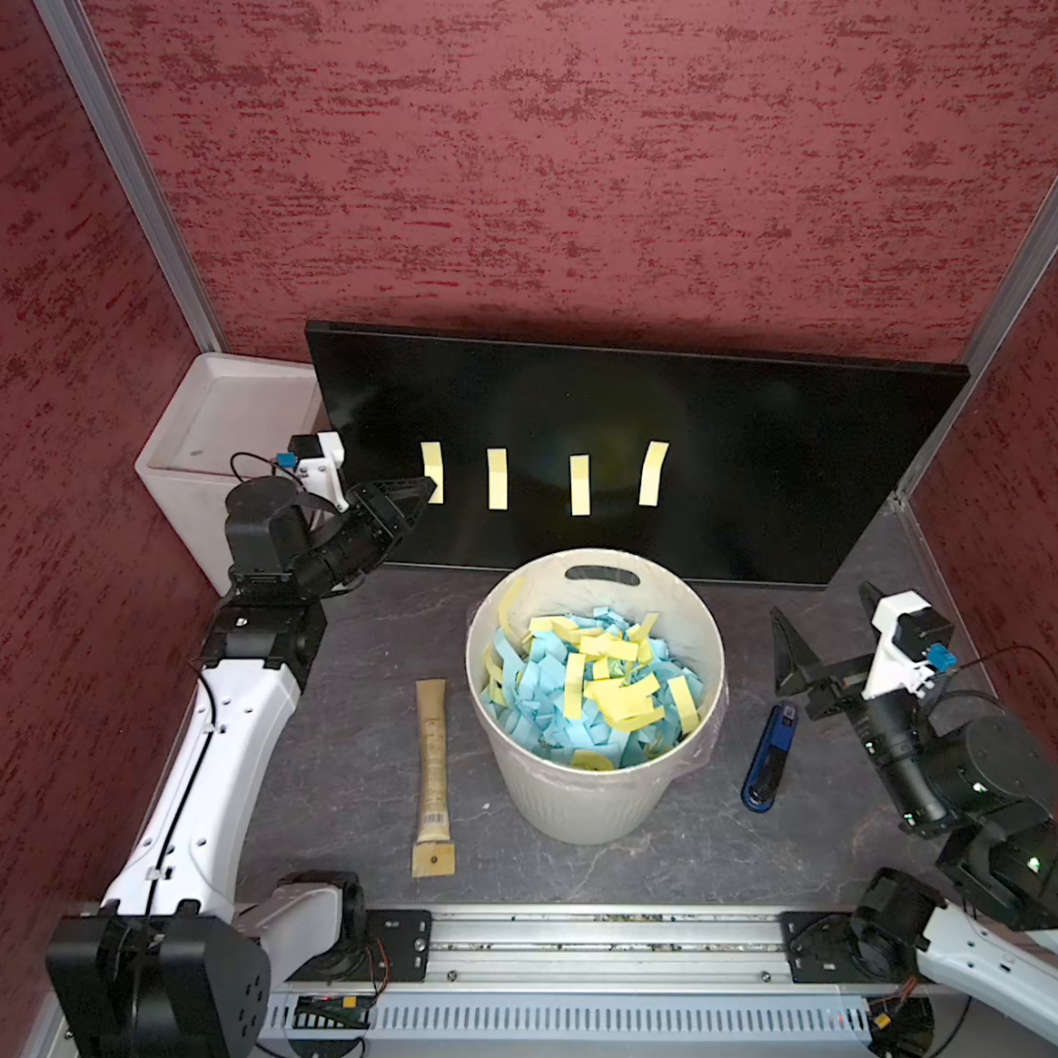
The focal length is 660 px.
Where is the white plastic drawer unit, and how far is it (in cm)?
(224, 426), 96.6 cm
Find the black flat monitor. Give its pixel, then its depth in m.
(748, 469), 1.157 m
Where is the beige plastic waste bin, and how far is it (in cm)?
(570, 804), 68.7 cm
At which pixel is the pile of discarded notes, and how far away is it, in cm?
(595, 688), 70.1 cm
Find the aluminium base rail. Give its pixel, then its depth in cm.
(475, 948), 76.1 cm
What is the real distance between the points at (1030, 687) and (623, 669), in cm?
64.7
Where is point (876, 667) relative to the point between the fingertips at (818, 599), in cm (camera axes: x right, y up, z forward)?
0.7, -4.5, -10.1
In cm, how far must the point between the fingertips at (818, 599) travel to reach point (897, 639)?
12.1
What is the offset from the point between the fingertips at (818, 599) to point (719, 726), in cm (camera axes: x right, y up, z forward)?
-8.9, -12.7, 2.0
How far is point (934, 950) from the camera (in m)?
0.62
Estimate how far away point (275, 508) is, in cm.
53.3
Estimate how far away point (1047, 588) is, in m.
0.91
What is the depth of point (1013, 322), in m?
0.98
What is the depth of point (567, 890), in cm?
79.7
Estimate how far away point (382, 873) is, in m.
0.81
